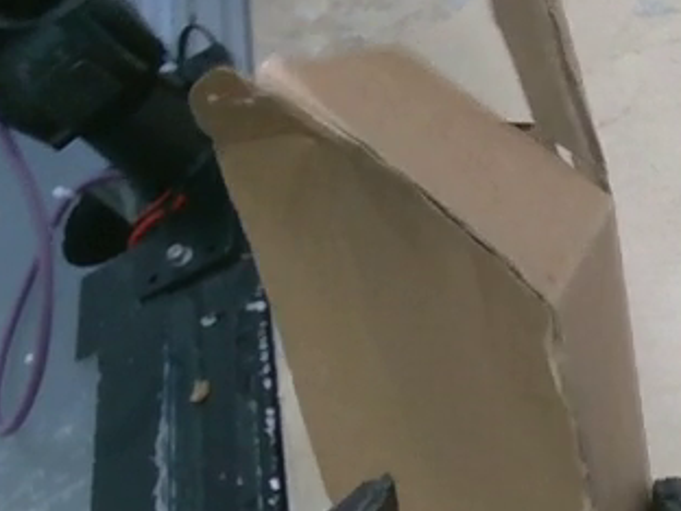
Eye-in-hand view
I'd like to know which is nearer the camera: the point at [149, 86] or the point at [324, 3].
the point at [149, 86]
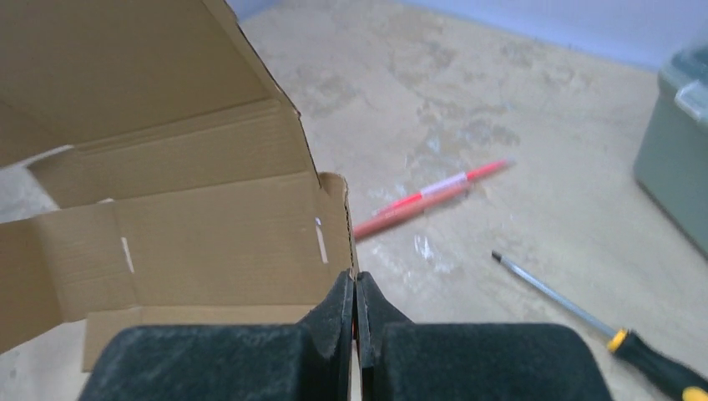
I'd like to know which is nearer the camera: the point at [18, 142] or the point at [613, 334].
the point at [18, 142]
